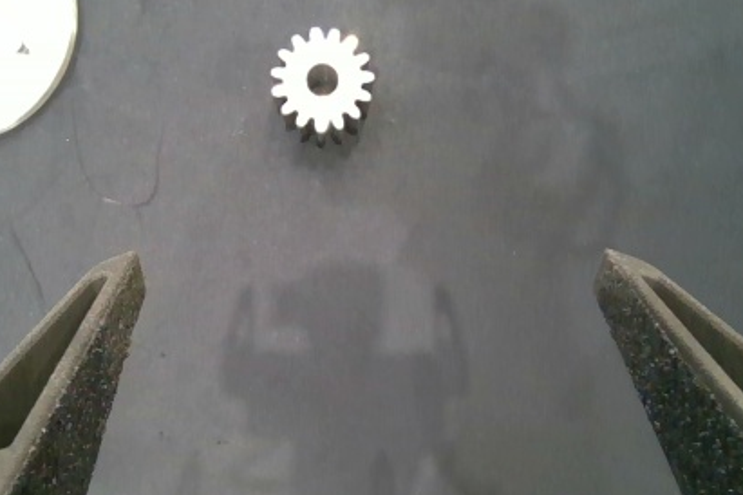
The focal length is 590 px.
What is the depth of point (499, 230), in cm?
31.3
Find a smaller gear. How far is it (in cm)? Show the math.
Pixel: (320, 76)
Opposite edges: (293, 37), (353, 127)
Span in pixels = √((353 − 293)² + (127 − 37)²) = 108 px
Physical span ≈ 5.1 cm
Depth = focal length × physical span ÷ span in pixels = 590 × 5.1 ÷ 108 = 27.9 cm
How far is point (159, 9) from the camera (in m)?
0.312
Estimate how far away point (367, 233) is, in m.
0.315
